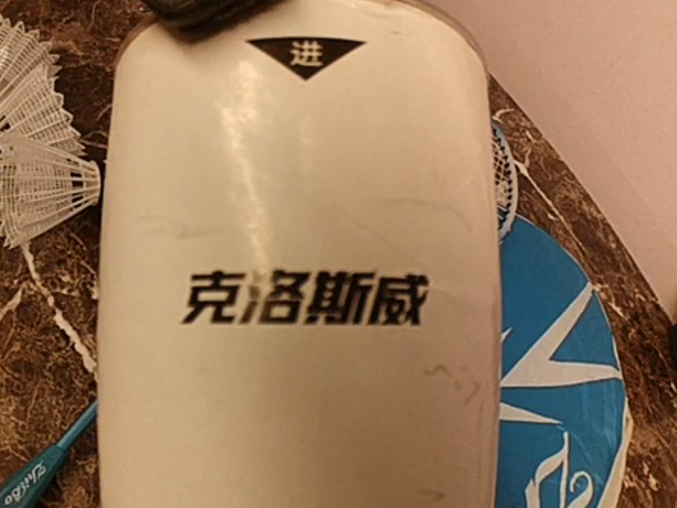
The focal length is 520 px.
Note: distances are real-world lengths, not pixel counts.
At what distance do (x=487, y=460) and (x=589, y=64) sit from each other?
0.56 meters

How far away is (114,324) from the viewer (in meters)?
0.06

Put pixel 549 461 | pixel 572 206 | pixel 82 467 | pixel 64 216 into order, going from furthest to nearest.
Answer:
pixel 572 206, pixel 549 461, pixel 64 216, pixel 82 467

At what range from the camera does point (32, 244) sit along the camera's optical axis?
0.833ft

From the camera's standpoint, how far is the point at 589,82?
1.677 ft

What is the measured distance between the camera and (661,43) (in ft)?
1.43

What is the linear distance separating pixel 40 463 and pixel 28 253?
0.12m

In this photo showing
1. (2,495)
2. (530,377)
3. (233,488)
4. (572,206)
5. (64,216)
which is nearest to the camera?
(233,488)

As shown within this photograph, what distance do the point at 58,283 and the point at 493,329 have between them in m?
0.25

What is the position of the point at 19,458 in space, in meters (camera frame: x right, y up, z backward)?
(-0.145, -0.093, -0.194)

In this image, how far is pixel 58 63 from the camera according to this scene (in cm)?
33.6

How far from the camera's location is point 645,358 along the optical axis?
413 millimetres

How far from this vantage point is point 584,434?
30.9 cm

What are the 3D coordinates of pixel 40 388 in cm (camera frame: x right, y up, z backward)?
(-14.3, -6.4, -21.6)

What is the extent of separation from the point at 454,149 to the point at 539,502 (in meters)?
0.28

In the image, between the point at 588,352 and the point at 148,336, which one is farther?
the point at 588,352

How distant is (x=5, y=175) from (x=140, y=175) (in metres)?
0.26

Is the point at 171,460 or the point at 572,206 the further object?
the point at 572,206

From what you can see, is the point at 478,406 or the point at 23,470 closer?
the point at 478,406

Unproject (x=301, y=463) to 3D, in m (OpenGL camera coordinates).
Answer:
(-0.004, -0.022, -0.052)

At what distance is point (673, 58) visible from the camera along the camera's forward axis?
0.43 meters

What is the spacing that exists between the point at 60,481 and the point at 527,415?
26.9 cm

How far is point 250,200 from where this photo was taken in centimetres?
5.4
